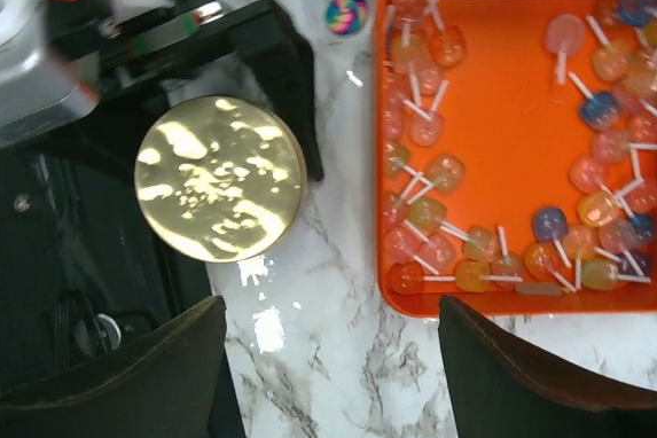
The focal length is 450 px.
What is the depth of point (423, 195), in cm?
29.1
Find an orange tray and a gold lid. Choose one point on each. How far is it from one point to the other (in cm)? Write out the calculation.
Orange tray: at (518, 135), depth: about 28.4 cm
Gold lid: at (220, 165), depth: about 22.0 cm
Offset in the image plane: about 17.3 cm
Depth offset = 28.4 - 22.0 = 6.4 cm
Distance = sqrt(offset in the image plane^2 + depth offset^2) = sqrt(17.3^2 + 6.4^2) = 18.4 cm
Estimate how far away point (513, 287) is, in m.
0.297
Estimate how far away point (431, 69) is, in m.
0.271
